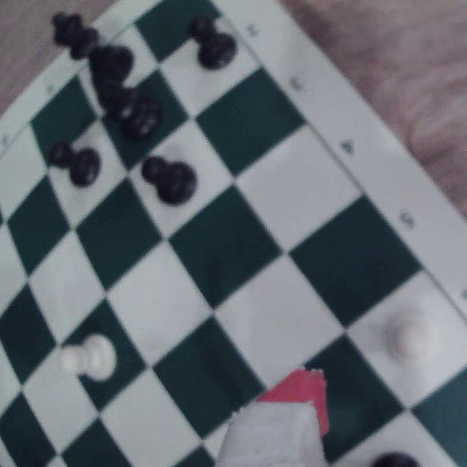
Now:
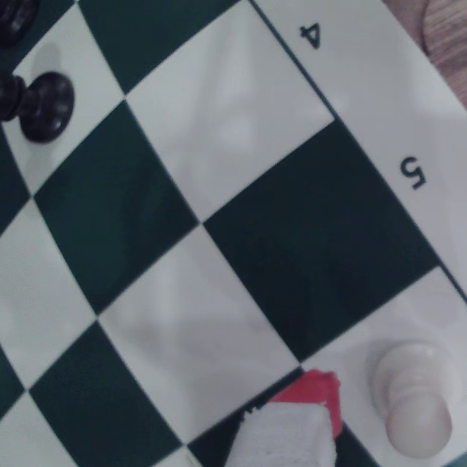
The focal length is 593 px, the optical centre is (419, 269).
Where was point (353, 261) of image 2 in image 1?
[376, 269]
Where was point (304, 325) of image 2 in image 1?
[346, 306]
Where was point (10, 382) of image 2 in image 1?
[134, 363]
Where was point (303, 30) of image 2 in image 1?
[343, 145]
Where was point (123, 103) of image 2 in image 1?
[233, 184]
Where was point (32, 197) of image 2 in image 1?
[166, 239]
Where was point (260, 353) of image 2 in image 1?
[320, 325]
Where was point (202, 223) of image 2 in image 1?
[286, 252]
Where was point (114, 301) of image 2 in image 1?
[225, 301]
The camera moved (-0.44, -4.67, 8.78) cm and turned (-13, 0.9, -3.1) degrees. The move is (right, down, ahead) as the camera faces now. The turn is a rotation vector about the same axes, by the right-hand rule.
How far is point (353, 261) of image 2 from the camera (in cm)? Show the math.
In image 1: (376, 269)
Lens distortion: small
Without the rotation = (376, 269) rotated by (13, -0.9, 3.1) degrees = (369, 129)
Disparity in y = 129 − 261 = -132 px
Pixels from centre = 129 − 269 = -140 px
Depth = (focal length × move down − pixels from centre × move ahead) / disparity = (593 × (-4.67) − (-140) × 8.78) / (-132) = (-2769.31 − (-1229.2)) / (-132) = -1540.11 / (-132) = 11.7 cm
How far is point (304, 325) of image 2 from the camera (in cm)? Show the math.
In image 1: (346, 306)
Lens distortion: small
Without the rotation = (346, 306) rotated by (13, -0.9, 3.1) degrees = (337, 166)
Disparity in y = 166 − 325 = -159 px
Pixels from centre = 166 − 269 = -103 px
Depth = (focal length × move down − pixels from centre × move ahead) / disparity = (593 × (-4.67) − (-103) × 8.78) / (-159) = (-2769.31 − (-904.34)) / (-159) = -1864.97 / (-159) = 11.7 cm
